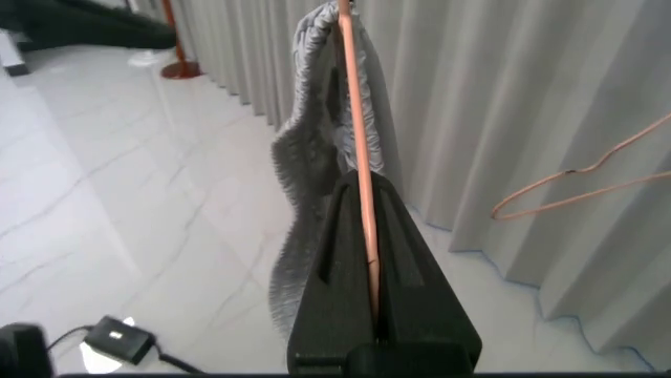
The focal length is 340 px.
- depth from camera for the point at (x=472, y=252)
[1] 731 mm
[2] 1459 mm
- 2
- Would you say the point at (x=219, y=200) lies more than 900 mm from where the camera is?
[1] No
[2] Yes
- 2
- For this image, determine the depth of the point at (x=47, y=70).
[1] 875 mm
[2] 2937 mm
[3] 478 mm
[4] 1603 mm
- 2
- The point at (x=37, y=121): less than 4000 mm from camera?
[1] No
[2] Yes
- 2
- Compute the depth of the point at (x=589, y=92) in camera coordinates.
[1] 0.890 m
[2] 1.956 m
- 1
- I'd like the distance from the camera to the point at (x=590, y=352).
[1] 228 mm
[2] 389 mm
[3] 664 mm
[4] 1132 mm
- 4
